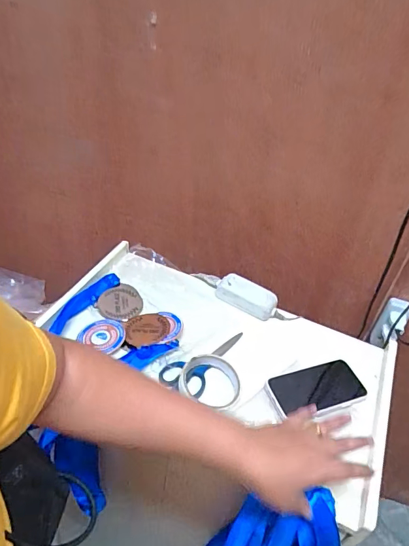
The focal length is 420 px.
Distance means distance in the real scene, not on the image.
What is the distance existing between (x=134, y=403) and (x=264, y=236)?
0.58 metres

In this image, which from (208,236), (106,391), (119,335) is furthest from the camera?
(208,236)

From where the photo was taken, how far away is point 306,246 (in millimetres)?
846

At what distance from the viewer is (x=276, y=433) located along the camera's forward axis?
1.442 ft

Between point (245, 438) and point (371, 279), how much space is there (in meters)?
0.56

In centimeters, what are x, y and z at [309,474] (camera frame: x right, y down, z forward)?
(10.6, 20.3, 42.2)

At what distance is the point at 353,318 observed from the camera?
3.005ft

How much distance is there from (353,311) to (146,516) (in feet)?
1.93

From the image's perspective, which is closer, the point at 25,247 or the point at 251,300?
the point at 251,300

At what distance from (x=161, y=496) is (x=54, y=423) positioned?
1.538ft

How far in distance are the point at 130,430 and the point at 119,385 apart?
0.137 ft

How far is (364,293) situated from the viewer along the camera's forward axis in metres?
0.88

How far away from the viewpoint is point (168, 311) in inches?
28.45

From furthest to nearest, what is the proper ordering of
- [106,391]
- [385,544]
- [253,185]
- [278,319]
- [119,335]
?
[385,544], [253,185], [278,319], [119,335], [106,391]

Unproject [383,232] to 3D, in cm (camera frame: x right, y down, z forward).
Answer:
(33.9, -7.6, 78.7)

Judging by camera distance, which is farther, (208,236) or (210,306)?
(208,236)

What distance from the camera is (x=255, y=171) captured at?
842 millimetres

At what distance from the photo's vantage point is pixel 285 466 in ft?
1.35

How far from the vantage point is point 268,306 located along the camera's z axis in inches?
28.32

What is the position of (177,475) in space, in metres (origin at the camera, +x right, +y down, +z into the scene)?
(-0.048, 0.355, 0.732)

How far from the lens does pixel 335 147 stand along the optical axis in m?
0.76

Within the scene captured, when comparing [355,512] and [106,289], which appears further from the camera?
[106,289]

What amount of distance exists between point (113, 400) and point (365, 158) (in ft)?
2.01
